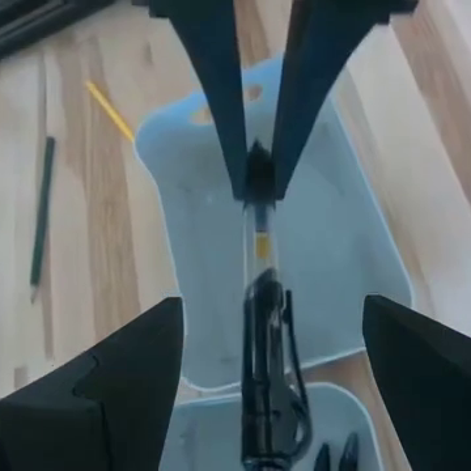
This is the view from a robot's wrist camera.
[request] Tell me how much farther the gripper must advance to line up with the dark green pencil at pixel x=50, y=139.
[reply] Estimated 36.1 cm.
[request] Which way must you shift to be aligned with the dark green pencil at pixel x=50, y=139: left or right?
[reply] Going by the photo, left.
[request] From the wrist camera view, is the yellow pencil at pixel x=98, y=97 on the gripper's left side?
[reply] Yes
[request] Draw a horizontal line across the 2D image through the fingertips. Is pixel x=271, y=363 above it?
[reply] No.
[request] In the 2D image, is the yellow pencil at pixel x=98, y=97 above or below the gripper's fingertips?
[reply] In the 2D image, the yellow pencil at pixel x=98, y=97 is above the gripper's fingertips.
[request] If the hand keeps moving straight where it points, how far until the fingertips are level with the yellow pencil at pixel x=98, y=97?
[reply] 36.9 cm in the pointing direction.
